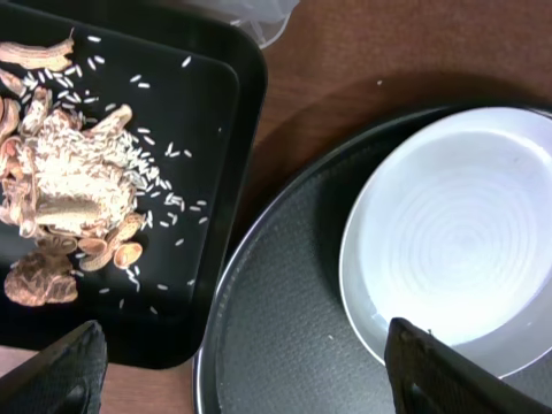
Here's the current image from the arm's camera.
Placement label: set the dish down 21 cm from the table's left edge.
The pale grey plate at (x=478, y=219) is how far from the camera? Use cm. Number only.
26.9
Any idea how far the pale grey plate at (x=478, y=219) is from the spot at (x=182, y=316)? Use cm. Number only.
21.4
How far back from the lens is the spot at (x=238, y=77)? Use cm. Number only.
22.2
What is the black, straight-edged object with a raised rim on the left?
A tray
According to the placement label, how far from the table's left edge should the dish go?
21 cm
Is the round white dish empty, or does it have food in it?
Empty
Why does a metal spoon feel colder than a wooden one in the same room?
Metal conducts heat away from your hand faster than wood does.
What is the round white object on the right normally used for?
Holding or serving food
